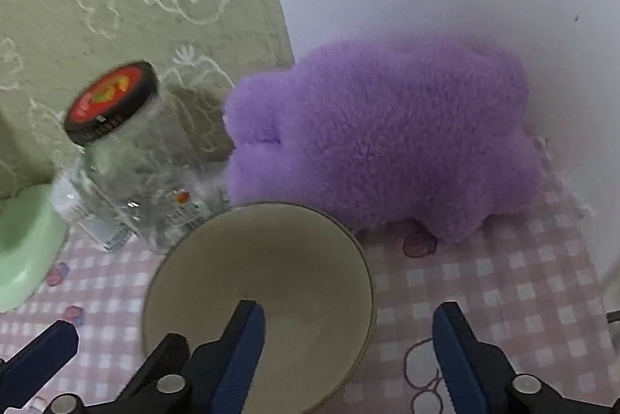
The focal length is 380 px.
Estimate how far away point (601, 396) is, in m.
0.178
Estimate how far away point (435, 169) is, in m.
0.225
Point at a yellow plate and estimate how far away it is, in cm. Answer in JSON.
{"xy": [287, 257], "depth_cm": 21.4}
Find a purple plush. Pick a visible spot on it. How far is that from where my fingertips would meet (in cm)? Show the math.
Where the fingertips would meet: at (350, 318), depth: about 12.9 cm
Purple plush: at (369, 135), depth: about 22.0 cm
Ahead = object depth - fingertip depth = 22.0 - 12.9 = 9.1 cm
Right of the fingertips: about 1.2 cm
Down from the fingertips: about -8.3 cm
Straight-line distance = sqrt(ahead^2 + right^2 + down^2) = sqrt(9.1^2 + 1.2^2 + (-8.3)^2) = 12.4 cm
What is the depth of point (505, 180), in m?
0.231
